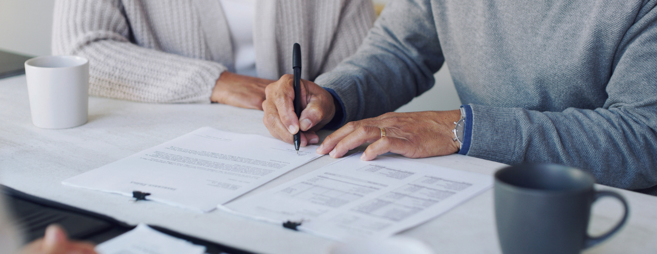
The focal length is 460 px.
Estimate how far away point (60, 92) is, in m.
0.884
